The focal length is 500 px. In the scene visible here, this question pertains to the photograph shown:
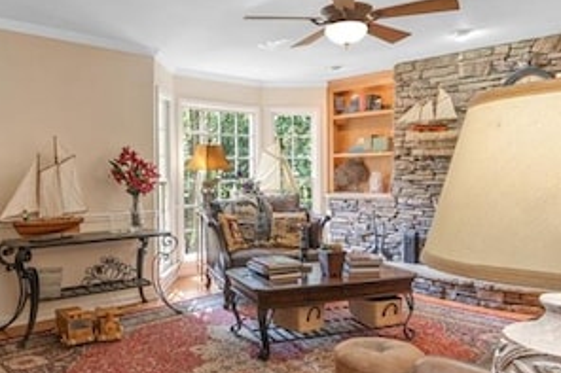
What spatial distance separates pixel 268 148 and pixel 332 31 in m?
3.43

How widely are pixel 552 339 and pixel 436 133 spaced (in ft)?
15.6

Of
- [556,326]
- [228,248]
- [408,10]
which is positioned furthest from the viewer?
[228,248]

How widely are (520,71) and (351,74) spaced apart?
2.05 meters

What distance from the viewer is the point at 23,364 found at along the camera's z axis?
305 centimetres

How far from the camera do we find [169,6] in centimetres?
352

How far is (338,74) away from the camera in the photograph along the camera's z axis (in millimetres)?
6319

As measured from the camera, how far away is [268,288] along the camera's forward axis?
3201 mm

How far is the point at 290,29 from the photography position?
4.22 metres

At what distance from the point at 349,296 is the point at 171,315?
1.56 metres

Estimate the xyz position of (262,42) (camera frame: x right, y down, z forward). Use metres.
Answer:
(-0.19, -1.34, 4.61)

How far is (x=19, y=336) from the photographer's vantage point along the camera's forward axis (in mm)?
3553

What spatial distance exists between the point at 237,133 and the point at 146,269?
246 centimetres

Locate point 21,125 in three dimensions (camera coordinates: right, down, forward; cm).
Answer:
(-207, -48, 380)

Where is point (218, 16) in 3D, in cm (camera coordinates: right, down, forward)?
(-49, -131, 378)

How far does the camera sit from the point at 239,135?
6502 mm

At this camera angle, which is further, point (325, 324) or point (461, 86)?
point (461, 86)

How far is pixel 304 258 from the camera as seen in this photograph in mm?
4047

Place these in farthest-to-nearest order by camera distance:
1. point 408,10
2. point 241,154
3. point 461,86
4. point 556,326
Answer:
point 241,154
point 461,86
point 408,10
point 556,326

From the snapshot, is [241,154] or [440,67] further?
[241,154]

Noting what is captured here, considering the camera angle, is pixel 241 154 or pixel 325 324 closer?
pixel 325 324

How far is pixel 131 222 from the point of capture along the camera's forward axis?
440cm

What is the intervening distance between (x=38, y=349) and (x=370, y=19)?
304 cm
